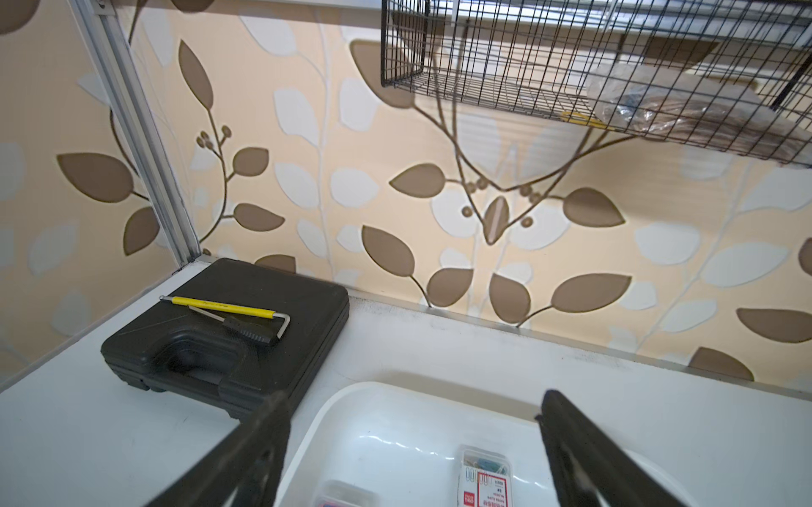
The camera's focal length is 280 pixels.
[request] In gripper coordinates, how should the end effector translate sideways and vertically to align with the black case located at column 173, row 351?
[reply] left by 307 mm, down by 183 mm
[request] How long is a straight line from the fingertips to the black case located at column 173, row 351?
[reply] 411 mm
